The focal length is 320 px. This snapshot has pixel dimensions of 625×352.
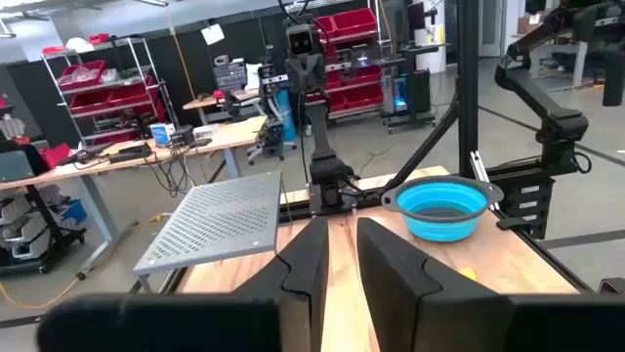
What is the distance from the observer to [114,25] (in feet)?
13.73

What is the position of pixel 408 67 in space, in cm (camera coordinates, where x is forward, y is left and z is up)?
(392.6, -116.7, 138.0)

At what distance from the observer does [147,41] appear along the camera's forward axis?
13.449ft

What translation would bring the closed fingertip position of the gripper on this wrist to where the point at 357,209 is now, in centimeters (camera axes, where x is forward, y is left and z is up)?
(73.1, -10.3, -6.3)

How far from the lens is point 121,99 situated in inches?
161.72

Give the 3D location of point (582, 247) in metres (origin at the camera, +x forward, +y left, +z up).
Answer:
(1.755, -1.502, -0.387)

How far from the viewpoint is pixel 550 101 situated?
0.79 metres

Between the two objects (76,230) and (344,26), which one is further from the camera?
(344,26)

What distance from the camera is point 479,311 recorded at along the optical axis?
0.135 feet

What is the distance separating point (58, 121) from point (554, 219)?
5753mm

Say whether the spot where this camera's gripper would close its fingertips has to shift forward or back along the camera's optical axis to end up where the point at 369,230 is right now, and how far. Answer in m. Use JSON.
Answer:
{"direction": "back", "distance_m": 0.018}

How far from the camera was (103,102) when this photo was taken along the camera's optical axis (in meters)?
4.18

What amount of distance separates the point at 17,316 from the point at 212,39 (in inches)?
132.64

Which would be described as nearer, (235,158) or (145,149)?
(145,149)

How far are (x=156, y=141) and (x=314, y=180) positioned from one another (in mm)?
1872

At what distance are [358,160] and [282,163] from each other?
0.86 m

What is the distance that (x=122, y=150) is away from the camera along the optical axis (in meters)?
2.23

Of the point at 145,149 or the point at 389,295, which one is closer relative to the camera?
the point at 389,295

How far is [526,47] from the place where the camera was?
2.575 ft

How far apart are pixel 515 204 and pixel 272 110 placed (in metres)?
3.08

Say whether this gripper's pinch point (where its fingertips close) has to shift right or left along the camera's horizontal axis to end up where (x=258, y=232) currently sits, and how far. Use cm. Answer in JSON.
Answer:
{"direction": "left", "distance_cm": 10.7}

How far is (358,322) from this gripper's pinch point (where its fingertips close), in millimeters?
463

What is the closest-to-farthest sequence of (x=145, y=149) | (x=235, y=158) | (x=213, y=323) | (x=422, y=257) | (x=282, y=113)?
(x=213, y=323)
(x=422, y=257)
(x=145, y=149)
(x=235, y=158)
(x=282, y=113)

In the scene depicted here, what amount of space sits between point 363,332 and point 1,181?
8.998 feet

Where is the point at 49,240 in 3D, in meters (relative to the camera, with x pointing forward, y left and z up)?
(2.516, 2.140, -0.493)

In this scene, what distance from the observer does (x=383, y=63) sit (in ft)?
12.59

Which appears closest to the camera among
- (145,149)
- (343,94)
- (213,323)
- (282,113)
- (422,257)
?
(213,323)
